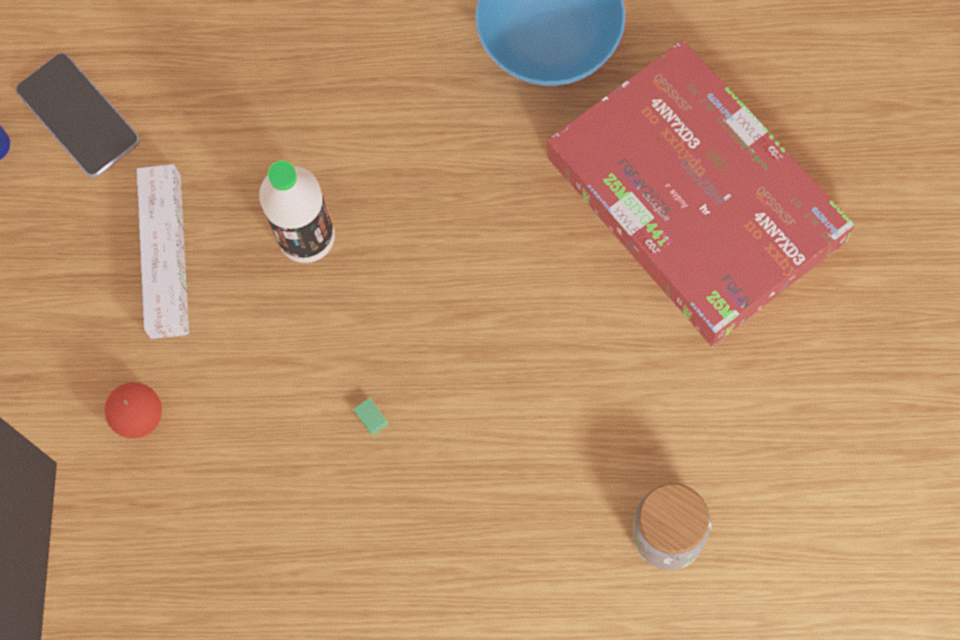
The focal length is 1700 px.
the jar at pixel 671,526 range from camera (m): 1.77
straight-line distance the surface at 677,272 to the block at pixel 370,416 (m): 0.38
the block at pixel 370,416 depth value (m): 1.91
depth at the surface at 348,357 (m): 1.94
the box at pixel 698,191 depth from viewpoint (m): 1.93
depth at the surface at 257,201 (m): 2.01
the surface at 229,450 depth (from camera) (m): 1.92
